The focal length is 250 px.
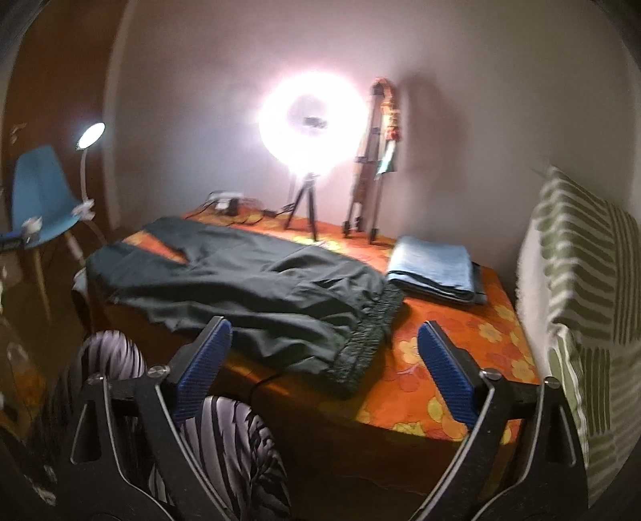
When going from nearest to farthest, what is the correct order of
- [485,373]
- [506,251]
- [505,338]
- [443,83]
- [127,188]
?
[485,373], [505,338], [443,83], [506,251], [127,188]

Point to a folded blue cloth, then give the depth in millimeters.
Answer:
(437, 268), 634 millimeters

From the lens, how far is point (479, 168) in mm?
636

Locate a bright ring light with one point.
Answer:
[312, 124]

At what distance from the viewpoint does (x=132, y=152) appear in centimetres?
106.3

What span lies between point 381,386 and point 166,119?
134.1 centimetres

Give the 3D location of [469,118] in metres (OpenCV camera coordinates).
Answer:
(0.458, -0.429, 0.581)

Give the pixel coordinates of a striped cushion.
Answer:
(580, 305)

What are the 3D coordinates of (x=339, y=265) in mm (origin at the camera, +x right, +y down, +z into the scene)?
(41, 25, 615)

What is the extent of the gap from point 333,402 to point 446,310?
0.35 m

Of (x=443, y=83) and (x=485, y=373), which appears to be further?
(x=443, y=83)

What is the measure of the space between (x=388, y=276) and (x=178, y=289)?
0.47 m

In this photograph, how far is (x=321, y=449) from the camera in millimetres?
304

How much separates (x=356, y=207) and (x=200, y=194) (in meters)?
0.71

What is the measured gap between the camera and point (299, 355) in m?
0.32

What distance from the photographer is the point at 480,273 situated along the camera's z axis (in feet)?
2.30

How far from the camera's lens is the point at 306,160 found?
71.1 centimetres

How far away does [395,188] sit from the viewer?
0.77 m

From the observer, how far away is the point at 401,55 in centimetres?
55.7
